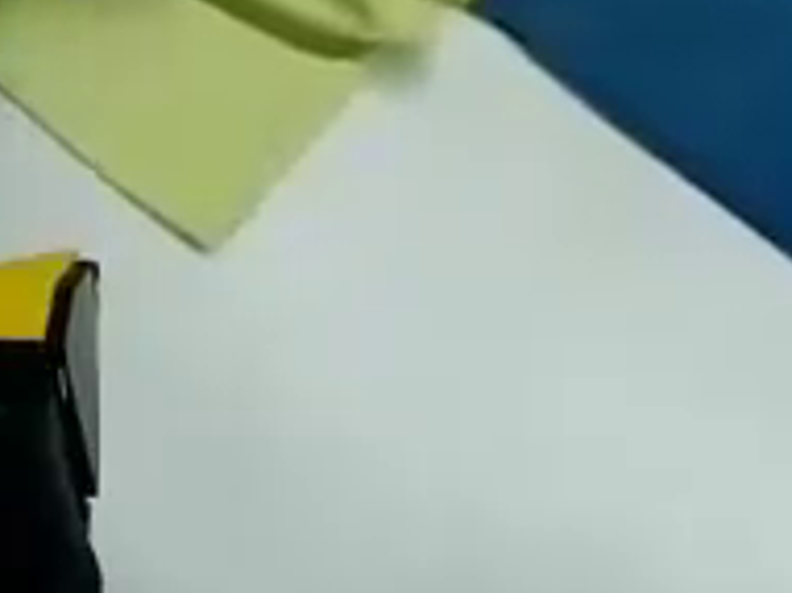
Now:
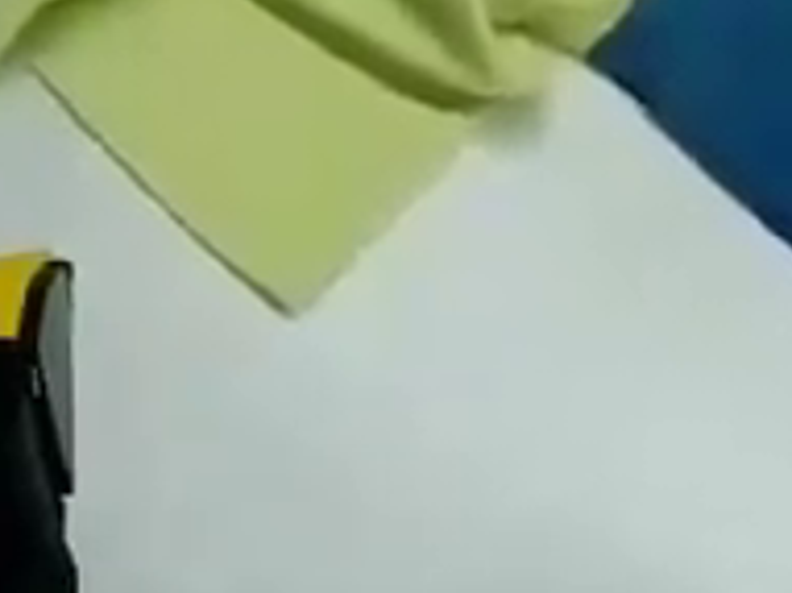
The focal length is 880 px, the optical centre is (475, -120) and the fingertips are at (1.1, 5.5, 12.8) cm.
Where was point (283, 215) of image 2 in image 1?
[196, 165]
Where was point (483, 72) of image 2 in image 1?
[367, 21]
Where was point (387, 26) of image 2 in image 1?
out of view
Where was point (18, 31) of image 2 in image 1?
out of view
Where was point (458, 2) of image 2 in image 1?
out of view
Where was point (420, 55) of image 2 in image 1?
[313, 11]
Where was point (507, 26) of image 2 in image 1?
out of view
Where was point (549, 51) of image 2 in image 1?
[433, 2]
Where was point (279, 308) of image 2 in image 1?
[196, 247]
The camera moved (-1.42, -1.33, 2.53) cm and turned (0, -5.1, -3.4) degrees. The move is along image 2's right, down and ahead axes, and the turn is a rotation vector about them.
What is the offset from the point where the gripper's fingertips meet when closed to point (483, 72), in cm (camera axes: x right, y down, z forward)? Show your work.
Match in image 1: (367, 21)
Lens distortion: small
Corrected for the turn = (367, 21) rotated by (0, 5.1, 3.4) degrees = (438, 16)
Disparity in y = 16 - 72 = -56 px
Pixels from centre = 16 - (-120) = 136 px
Depth = (focal length * move down - pixels from centre * move ahead) / disparity = (880 * (-1.33) - 136 * 2.53) / (-56) = (-1170.4 - 344.08) / (-56) = -1514.48 / (-56) = 27.0 cm
Right of the camera = (x - centre x) * depth / focal length = (483 - 475) * 27.0 / 880 = 0.2 cm
Down from the camera = (y - centre y) * depth / focal length = (72 - (-120)) * 27.0 / 880 = 5.9 cm
Offset = (right, down, depth) - fingertips = (0.2, 5.9, 27.0) - (1.1, 5.5, 12.8) = (-0.9, 0.4, 14.2) cm
Between the fingers? no
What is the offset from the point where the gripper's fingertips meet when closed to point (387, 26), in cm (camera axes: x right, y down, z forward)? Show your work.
Match in image 1: out of view, so can't triangulate
Depth: about 29.6 cm
Right of the camera = (x - centre x) * depth / focal length = (387 - 475) * 29.6 / 880 = -3.0 cm
Down from the camera = (y - centre y) * depth / focal length = (26 - (-120)) * 29.6 / 880 = 4.9 cm
Offset = (right, down, depth) - fingertips = (-3.0, 4.9, 29.6) - (1.1, 5.5, 12.8) = (-4.1, -0.6, 16.8) cm
Between the fingers? no
